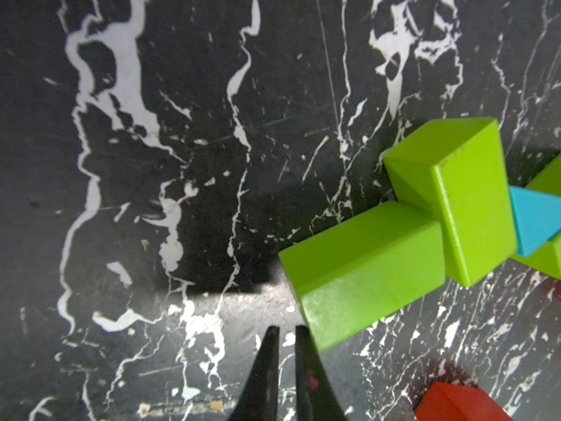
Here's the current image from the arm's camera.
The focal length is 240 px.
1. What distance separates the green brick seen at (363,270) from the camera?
About 8.2 cm
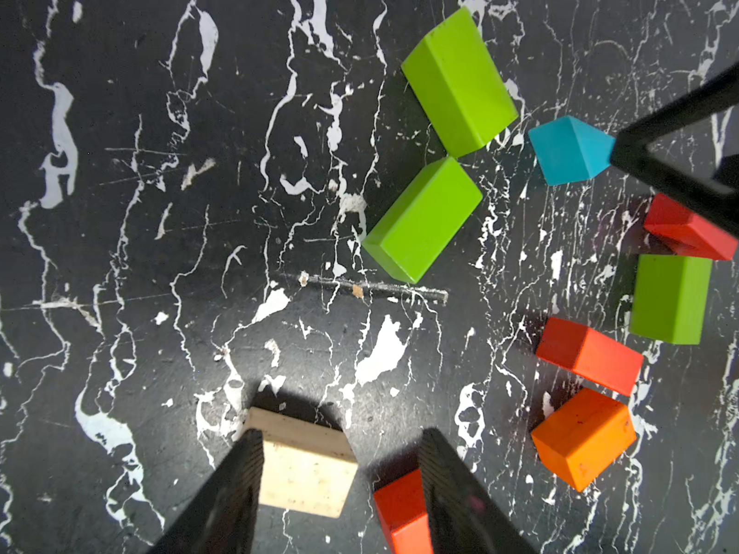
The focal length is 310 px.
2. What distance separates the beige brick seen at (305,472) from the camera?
About 15.2 cm
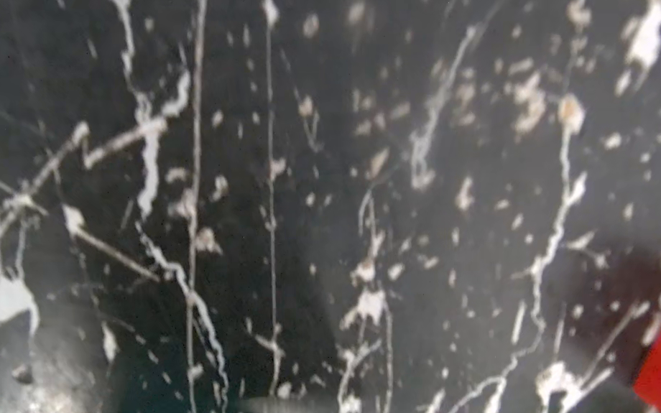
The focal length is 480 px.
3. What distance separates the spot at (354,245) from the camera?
About 9.5 cm
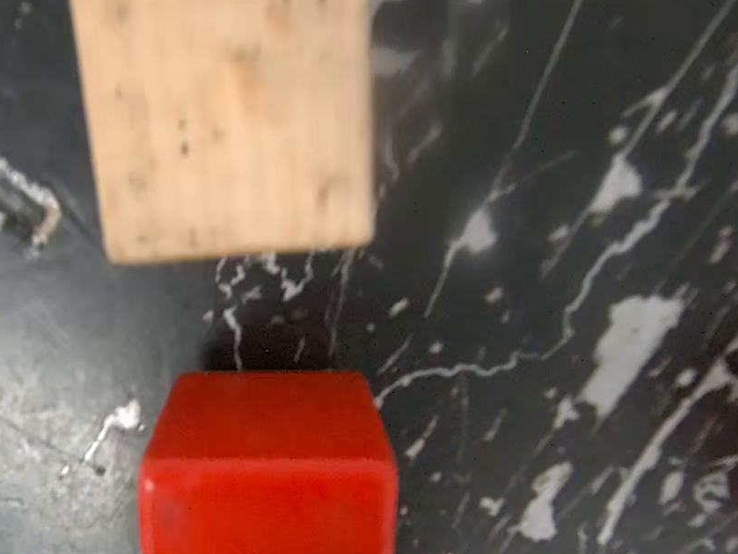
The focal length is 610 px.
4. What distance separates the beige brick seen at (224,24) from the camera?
About 6.6 cm
